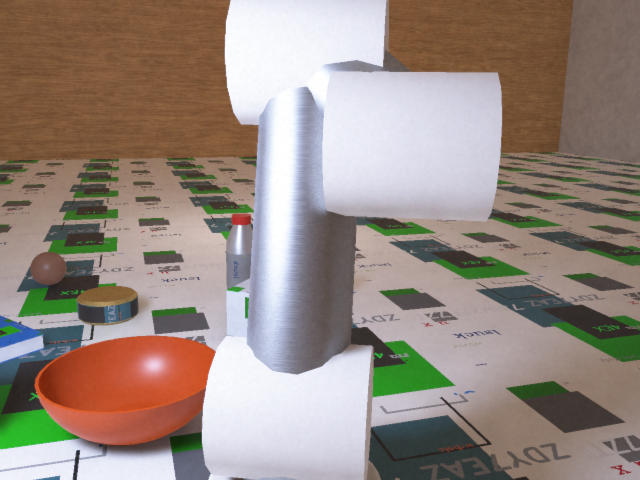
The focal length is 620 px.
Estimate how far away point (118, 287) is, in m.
0.93
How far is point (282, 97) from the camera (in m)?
0.44
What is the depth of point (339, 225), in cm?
43.8
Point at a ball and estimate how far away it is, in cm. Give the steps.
Position in the image: (48, 268)
Edges: (48, 252), (48, 284)
Span in the image = 284 - 252 = 32 px
Real span ≈ 5.4 cm
Depth = focal length * real span / span in the image = 620 * 5.4 / 32 = 104.6 cm
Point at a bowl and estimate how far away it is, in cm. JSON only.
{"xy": [126, 388], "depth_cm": 66.3}
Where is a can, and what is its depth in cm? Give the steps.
Position in the image: (107, 305)
Edges: (77, 306), (138, 306)
Span in the image = 138 - 77 = 61 px
Real span ≈ 8.3 cm
Depth = focal length * real span / span in the image = 620 * 8.3 / 61 = 84.4 cm
